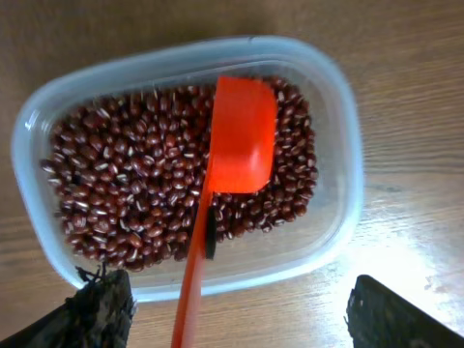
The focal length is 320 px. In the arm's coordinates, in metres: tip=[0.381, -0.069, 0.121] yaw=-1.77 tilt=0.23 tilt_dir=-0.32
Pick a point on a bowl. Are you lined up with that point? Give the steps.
Bowl: at (261, 259)
Where the gripper would land: (241, 202)
Offset right in the image ≈ 0.011 m
Offset up in the image ≈ -0.024 m
Image right, in the arm's axes = (cos(yaw), sin(yaw)) = (cos(-1.77), sin(-1.77)) = (-0.198, -0.980)
Image up, in the arm's axes = (-sin(yaw), cos(yaw)) = (0.980, -0.198)
Move = offset right * image right + offset up * image up = 0.011 * (-0.198, -0.980) + (-0.024) * (0.980, -0.198) = (-0.026, -0.006) m
Target = tip + move = (0.381, -0.069) + (-0.026, -0.006) = (0.355, -0.075) m
Distance to move = sqrt((-0.026)^2 + (-0.006)^2) = 0.027 m
Lined up (within 0.02 m)? 0.027 >= 0.02, so no
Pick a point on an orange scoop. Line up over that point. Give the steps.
Orange scoop: at (240, 164)
Where the gripper would land: (241, 202)
Offset right in the image ≈ -0.001 m
Offset up in the image ≈ 0.028 m
Image right, in the arm's axes = (cos(yaw), sin(yaw)) = (cos(-1.77), sin(-1.77)) = (-0.198, -0.980)
Image up, in the arm's axes = (-sin(yaw), cos(yaw)) = (0.980, -0.198)
Move = offset right * image right + offset up * image up = -0.001 * (-0.198, -0.980) + 0.028 * (0.980, -0.198) = (0.028, -0.005) m
Target = tip + move = (0.381, -0.069) + (0.028, -0.005) = (0.409, -0.074) m
Distance to move = sqrt(0.028^2 + (-0.005)^2) = 0.028 m
Lined up before the move (within 0.02 m)? 0.028 >= 0.02, so no
